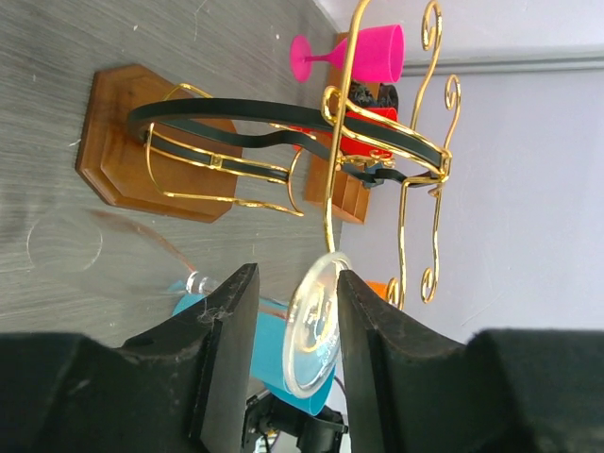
closer to viewer the spot at (458, 156) vs the spot at (422, 440): The spot at (422, 440)
closer to viewer the spot at (75, 58) vs the spot at (389, 54): The spot at (75, 58)
d(the spot at (422, 440), the spot at (511, 130)): 0.903 m
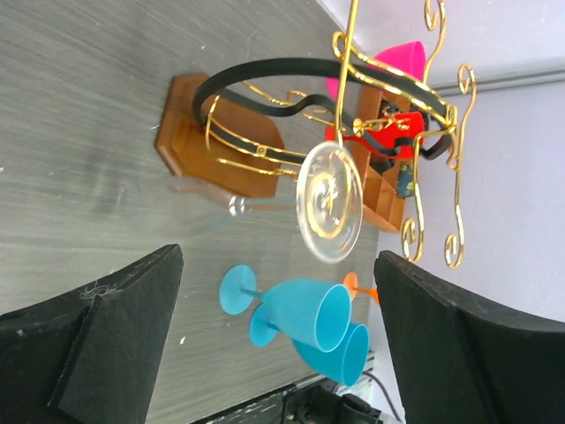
closer to viewer the spot at (409, 211) vs the spot at (403, 65): The spot at (403, 65)
closer to viewer the spot at (339, 87) vs the spot at (437, 155): The spot at (339, 87)
d(the spot at (403, 65), the spot at (409, 211)): 0.449 m
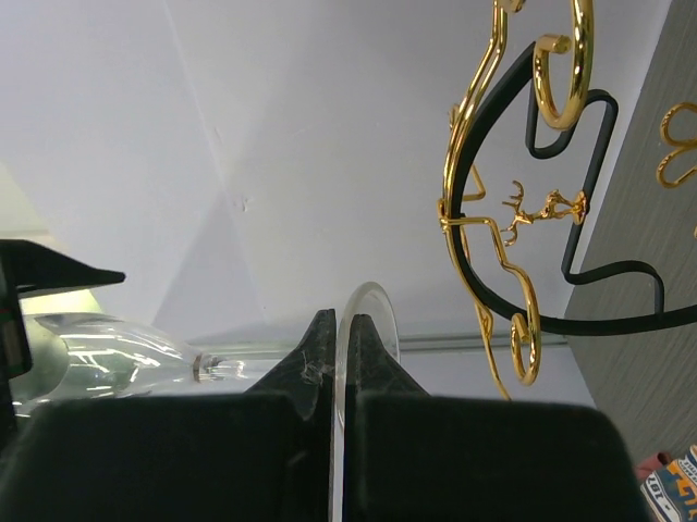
closer to viewer the spot at (353, 360) vs the spot at (607, 349): The spot at (353, 360)
closer to viewer the spot at (647, 200) vs the spot at (182, 122): The spot at (647, 200)
d(the spot at (647, 200), the spot at (689, 147)): 0.106 m
